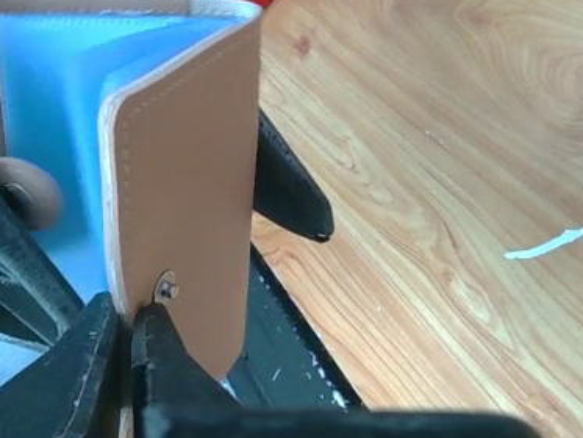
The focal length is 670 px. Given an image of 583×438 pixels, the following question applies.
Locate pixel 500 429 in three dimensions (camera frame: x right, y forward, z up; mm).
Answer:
(11, 38, -11)

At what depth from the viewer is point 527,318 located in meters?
0.28

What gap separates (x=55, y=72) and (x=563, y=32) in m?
0.22

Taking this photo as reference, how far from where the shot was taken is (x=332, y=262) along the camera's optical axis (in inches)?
14.49

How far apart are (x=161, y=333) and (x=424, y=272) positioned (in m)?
0.22

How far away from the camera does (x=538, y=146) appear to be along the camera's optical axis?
29.1 centimetres

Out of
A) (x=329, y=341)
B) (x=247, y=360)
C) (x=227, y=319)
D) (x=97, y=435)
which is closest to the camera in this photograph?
(x=97, y=435)

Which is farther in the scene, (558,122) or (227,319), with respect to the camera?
(558,122)

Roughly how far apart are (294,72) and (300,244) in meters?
0.11

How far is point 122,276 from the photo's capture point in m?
0.12

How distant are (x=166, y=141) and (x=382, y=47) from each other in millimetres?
269

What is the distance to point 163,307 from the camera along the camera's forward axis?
0.450 ft

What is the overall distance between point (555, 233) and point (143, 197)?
0.20 meters

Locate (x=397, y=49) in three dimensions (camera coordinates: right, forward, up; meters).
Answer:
(0.052, 0.363, 0.087)

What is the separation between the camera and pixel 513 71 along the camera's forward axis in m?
0.31

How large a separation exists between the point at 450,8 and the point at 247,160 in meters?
0.22

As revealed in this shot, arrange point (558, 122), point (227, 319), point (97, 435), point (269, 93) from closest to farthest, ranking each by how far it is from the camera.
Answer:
point (97, 435) → point (227, 319) → point (558, 122) → point (269, 93)

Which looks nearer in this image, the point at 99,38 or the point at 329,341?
the point at 99,38

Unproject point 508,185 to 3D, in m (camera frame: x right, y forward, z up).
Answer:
(0.086, 0.297, 0.014)

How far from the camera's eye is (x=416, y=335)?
317 millimetres

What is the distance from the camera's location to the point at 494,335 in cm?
28.8

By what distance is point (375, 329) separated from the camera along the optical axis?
0.34 m

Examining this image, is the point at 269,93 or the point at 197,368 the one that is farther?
the point at 269,93
